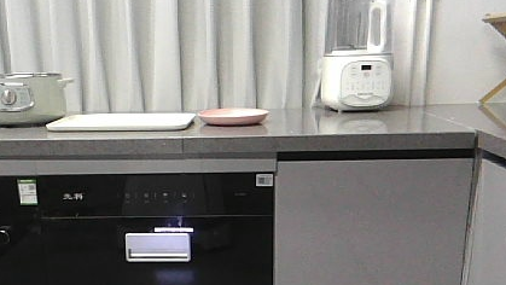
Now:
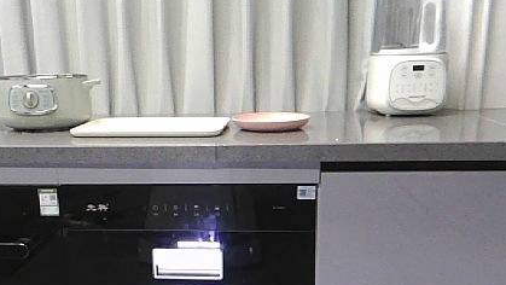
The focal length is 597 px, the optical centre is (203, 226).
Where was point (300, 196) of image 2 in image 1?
[259, 183]
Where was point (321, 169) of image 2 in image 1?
[278, 159]
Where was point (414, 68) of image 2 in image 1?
[363, 67]
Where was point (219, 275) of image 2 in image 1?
[186, 257]
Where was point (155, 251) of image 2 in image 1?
[127, 236]
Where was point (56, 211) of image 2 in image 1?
[34, 201]
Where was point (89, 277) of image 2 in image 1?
[67, 261]
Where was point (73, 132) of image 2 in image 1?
[48, 127]
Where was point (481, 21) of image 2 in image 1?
[423, 25]
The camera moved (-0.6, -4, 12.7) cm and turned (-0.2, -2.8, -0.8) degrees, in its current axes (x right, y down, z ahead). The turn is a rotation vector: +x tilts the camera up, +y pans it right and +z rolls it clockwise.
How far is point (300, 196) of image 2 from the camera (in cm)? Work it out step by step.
In image 1: (259, 183)
Lens distortion: small
Corrected for the turn = (259, 183) rotated by (0.2, 2.8, 0.8) degrees = (289, 182)
Shift in y = 182 - 196 = -14 px
Pixels from centre = 182 - 226 = -44 px
Depth = (focal length * move down - pixels from centre * move ahead) / shift = (597 * (-4) - (-44) * 12.7) / (-14) = (-2388 - (-558.8)) / (-14) = -1829.2 / (-14) = 130.7 cm
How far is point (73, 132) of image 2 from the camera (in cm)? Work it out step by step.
In image 1: (48, 127)
Lens distortion: small
Corrected for the turn = (48, 127) rotated by (0.2, 2.8, 0.8) degrees = (80, 124)
Shift in y = 124 - 132 = -8 px, too small to triangulate
Estimated depth ~ 146.6 cm
